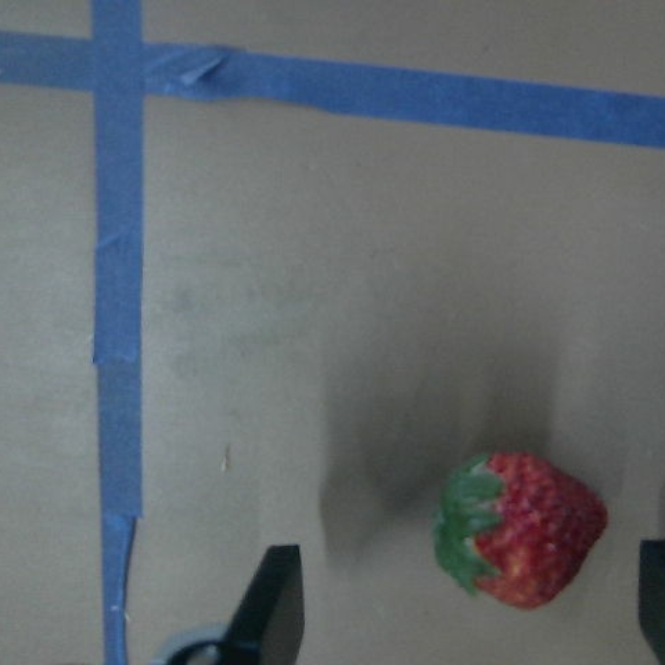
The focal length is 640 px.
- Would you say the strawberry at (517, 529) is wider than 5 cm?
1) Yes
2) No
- 2
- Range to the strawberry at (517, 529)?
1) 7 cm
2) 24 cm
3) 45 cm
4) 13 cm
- 4
